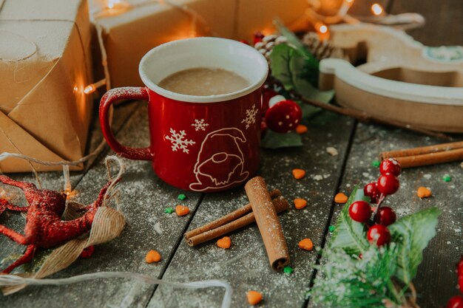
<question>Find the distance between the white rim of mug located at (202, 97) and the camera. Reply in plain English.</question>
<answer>The white rim of mug located at (202, 97) sits 51.4 cm from the camera.</answer>
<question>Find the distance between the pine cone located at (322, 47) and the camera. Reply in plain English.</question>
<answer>The pine cone located at (322, 47) sits 68.3 cm from the camera.</answer>
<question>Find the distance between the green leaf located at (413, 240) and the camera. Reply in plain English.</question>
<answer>The green leaf located at (413, 240) sits 47.2 cm from the camera.</answer>
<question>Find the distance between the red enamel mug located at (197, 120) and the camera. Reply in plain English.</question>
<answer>The red enamel mug located at (197, 120) sits 52.4 cm from the camera.</answer>
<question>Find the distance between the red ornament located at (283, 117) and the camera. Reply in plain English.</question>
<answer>The red ornament located at (283, 117) sits 59.6 cm from the camera.</answer>
